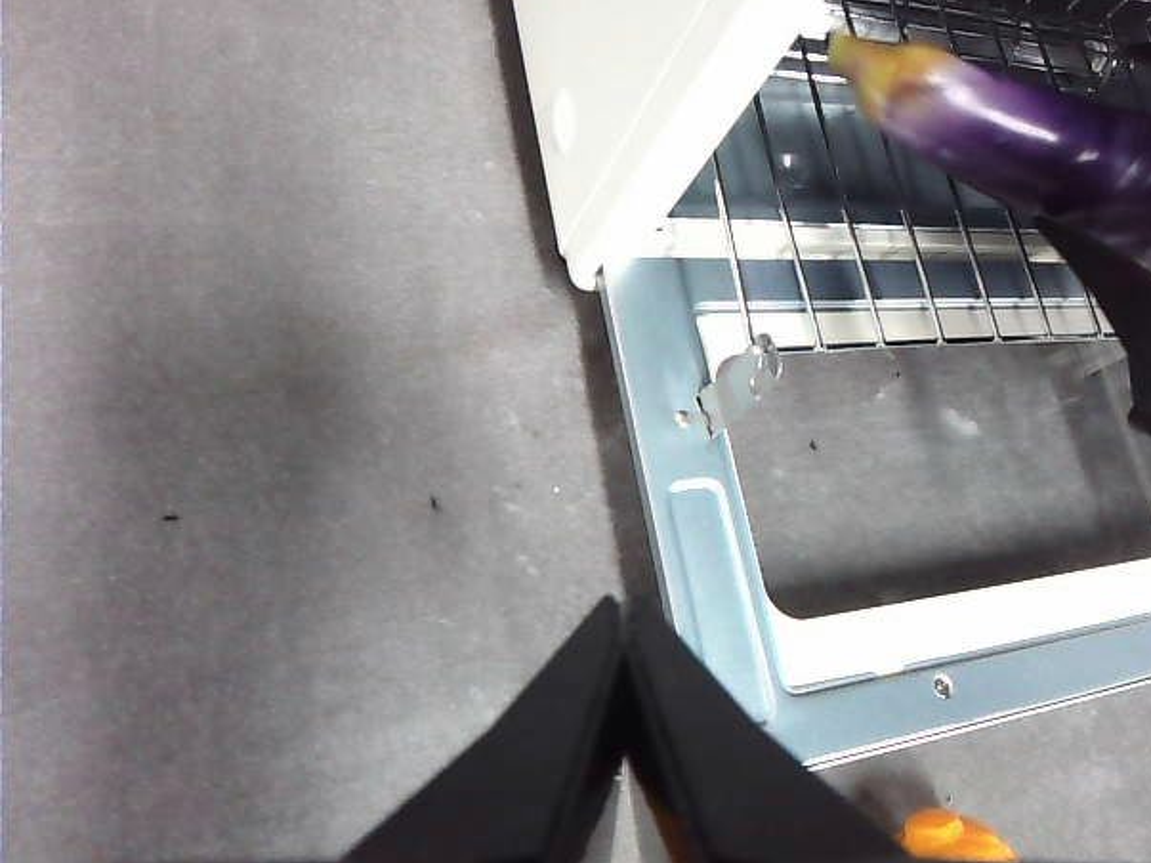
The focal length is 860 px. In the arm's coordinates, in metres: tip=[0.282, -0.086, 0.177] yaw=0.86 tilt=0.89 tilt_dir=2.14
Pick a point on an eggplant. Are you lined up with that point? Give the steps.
Eggplant: at (1069, 130)
Where the gripper would land, going straight down: (455, 747)
Error right in the picture ≈ 0.148 m
Error up in the picture ≈ 0.163 m
Picture right, in the arm's axes = (cos(yaw), sin(yaw)) = (cos(0.86), sin(0.86)) = (0.652, 0.758)
Picture up, in the arm's axes = (-sin(yaw), cos(yaw)) = (-0.758, 0.652)
Move = error right × picture right + error up × picture up = 0.148 × (0.652, 0.758) + 0.163 × (-0.758, 0.652) = (-0.027, 0.218) m
New position = tip + move = (0.282, -0.086) + (-0.027, 0.218) = (0.255, 0.132) m
Distance to move = √((-0.027)² + 0.218²) = 0.220 m
Lined up (within 0.02 m)? 0.220 ≥ 0.02, so no
